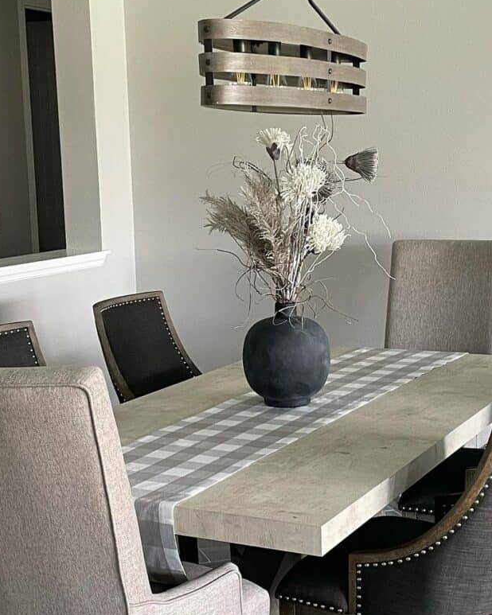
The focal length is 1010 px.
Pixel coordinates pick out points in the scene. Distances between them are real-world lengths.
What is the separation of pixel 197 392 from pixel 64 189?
6.39 feet

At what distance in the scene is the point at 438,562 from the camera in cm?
211

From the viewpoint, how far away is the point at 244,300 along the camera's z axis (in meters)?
4.72

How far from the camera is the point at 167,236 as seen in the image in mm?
4848

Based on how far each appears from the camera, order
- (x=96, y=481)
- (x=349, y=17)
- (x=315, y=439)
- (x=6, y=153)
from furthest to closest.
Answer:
(x=6, y=153)
(x=349, y=17)
(x=315, y=439)
(x=96, y=481)

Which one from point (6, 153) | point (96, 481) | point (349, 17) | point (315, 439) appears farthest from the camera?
point (6, 153)

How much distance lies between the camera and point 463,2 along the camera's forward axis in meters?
4.03

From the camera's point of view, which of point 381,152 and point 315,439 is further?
point 381,152

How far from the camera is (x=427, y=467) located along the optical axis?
239 centimetres

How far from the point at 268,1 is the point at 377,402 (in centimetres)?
227

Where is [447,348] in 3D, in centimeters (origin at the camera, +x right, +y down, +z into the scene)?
(77, 16, 386)

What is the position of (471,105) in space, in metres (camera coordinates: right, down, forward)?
(0.91, -0.81, 4.07)

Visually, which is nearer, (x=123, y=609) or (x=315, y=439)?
(x=123, y=609)

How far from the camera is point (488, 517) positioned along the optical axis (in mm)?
2072

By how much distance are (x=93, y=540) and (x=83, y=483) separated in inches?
4.4

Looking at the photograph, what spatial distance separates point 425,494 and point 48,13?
3.85 m

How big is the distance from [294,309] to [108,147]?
7.33 feet

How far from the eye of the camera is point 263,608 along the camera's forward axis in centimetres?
215

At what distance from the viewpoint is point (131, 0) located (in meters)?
4.75

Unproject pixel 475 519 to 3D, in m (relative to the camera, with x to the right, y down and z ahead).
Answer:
(0.47, 0.43, 2.07)

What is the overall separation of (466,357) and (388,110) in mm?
1266

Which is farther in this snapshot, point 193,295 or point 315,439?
point 193,295

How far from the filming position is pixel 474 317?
150 inches
